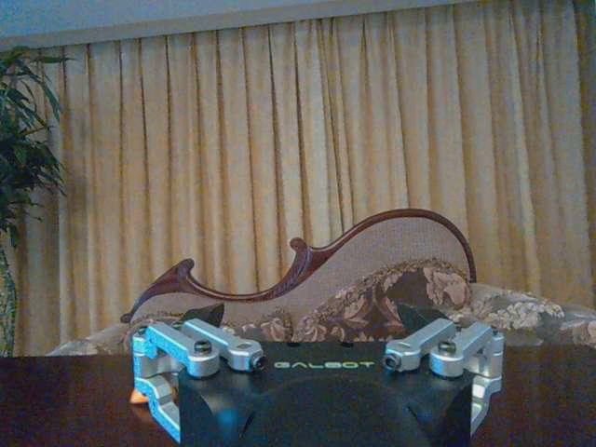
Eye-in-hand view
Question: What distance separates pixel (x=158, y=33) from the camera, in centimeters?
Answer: I'd estimate 234.6 cm.

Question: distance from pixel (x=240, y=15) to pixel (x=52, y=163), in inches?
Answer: The distance is about 54.4 in.

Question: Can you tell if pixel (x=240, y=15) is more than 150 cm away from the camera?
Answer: yes

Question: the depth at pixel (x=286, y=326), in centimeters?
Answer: It's roughly 158.2 cm from the lens.

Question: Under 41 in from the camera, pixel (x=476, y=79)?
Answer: no

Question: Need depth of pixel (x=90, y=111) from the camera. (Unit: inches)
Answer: The camera is 96.0 in from pixel (x=90, y=111).

